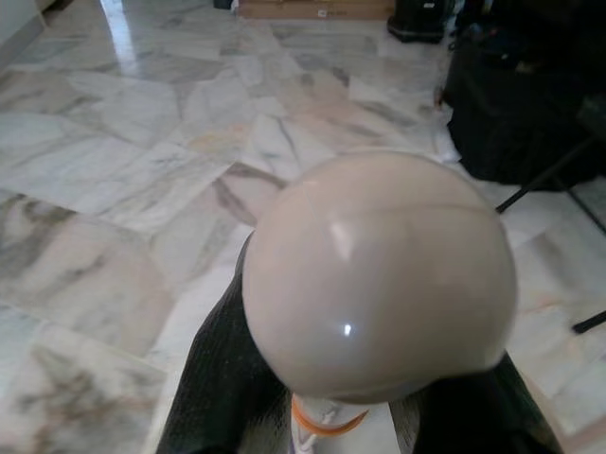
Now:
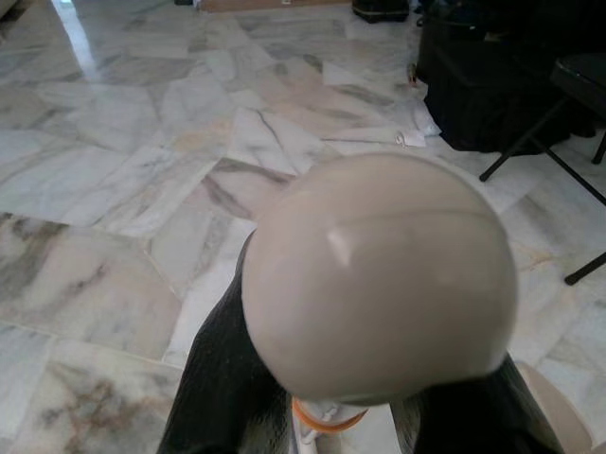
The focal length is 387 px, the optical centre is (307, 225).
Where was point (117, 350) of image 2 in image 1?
[103, 343]
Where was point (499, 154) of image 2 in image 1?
[518, 188]
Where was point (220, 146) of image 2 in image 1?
[235, 150]
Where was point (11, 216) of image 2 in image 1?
[24, 197]
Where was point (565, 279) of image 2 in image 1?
[573, 327]
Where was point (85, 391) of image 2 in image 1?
[65, 380]
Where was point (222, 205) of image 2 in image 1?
[228, 209]
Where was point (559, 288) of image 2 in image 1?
[565, 335]
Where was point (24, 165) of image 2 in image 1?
[44, 149]
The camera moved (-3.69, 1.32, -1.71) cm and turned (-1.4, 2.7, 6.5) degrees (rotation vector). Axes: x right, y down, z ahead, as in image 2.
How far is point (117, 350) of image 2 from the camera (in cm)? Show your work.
In image 1: (103, 343)
Lens distortion: small
Corrected for the turn = (103, 343) rotated by (1.4, -2.7, -6.5) degrees = (95, 359)
Disparity in x = 95 − 117 = -22 px
Pixels from centre = 95 − 307 = -212 px
Depth = (focal length × move right − pixels from centre × move ahead) ÷ disparity = (387 × (-3.69) − (-212) × (-1.71)) ÷ (-22) = (-1428.03 − 362.52) ÷ (-22) = -1790.55 ÷ (-22) = 81.4 cm
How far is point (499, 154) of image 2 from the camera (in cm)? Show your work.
In image 1: (518, 188)
Lens distortion: small
Corrected for the turn = (518, 188) rotated by (1.4, -2.7, -6.5) degrees = (490, 157)
Disparity in x = 490 − 499 = -9 px, too small to triangulate
Depth ≈ 129.0 cm
